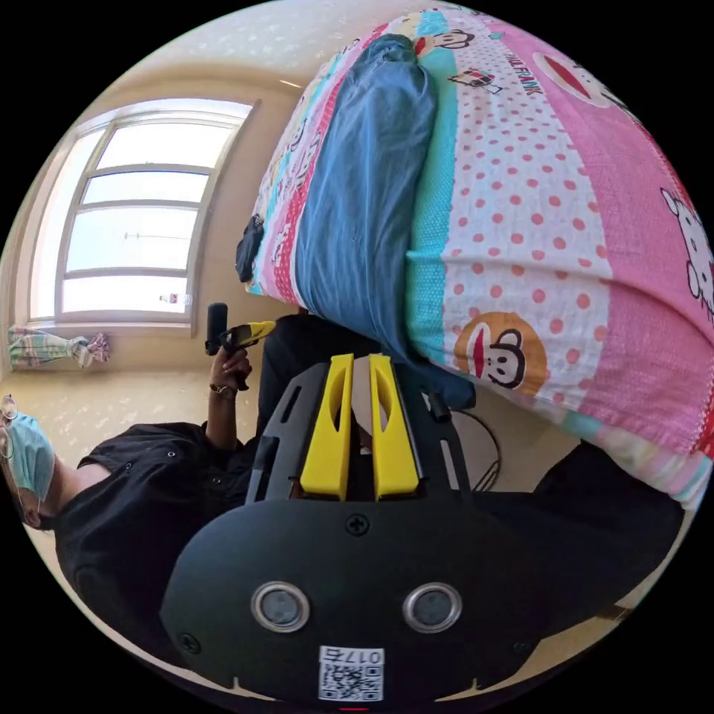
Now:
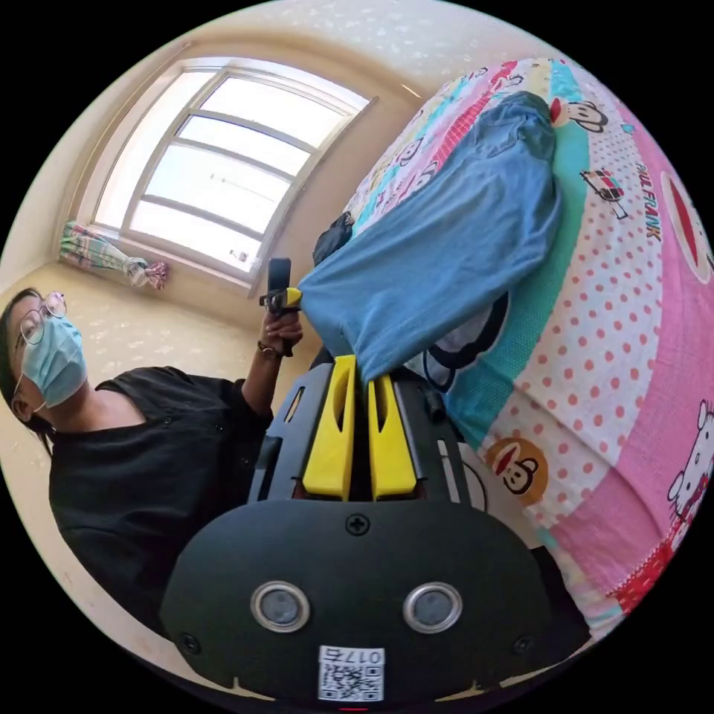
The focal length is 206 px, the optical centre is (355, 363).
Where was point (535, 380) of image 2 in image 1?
[465, 242]
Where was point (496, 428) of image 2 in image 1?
[450, 321]
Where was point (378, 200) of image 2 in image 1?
[279, 189]
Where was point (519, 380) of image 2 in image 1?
[447, 251]
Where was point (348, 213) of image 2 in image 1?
[256, 215]
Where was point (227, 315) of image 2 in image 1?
[178, 362]
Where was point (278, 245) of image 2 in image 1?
[203, 273]
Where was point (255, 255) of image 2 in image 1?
[184, 292]
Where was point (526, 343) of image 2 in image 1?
[439, 218]
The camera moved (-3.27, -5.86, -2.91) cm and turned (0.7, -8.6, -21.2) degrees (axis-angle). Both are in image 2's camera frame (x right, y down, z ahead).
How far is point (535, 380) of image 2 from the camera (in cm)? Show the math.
Match in image 1: (465, 242)
Lens distortion: too large to triangulate
Depth ~ 13.2 cm
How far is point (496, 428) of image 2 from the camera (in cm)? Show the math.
Match in image 1: (450, 321)
Lens distortion: too large to triangulate
Depth ~ 15.9 cm
